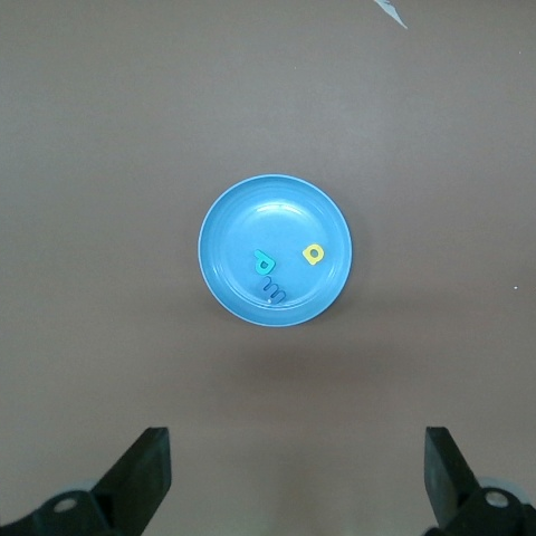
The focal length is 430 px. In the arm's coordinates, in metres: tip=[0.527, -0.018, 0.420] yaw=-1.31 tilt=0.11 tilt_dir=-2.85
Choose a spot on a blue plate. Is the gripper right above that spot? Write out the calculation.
Blue plate: at (274, 239)
Spot straight below the gripper: (317, 258)
Gap right in the picture ≈ -0.056 m
Gap up in the picture ≈ 0.025 m
Picture right, in the arm's axes = (cos(yaw), sin(yaw)) = (cos(-1.31), sin(-1.31)) = (0.258, -0.966)
Picture up, in the arm's axes = (-sin(yaw), cos(yaw)) = (0.966, 0.258)
Move = gap right × picture right + gap up × picture up = -0.056 × (0.258, -0.966) + 0.025 × (0.966, 0.258) = (0.010, 0.061) m
New position = tip + move = (0.527, -0.018) + (0.010, 0.061) = (0.537, 0.043) m
Length of the move = √(0.010² + 0.061²) = 0.062 m
Lined up (within 0.02 m)? 0.062 ≥ 0.02, so no
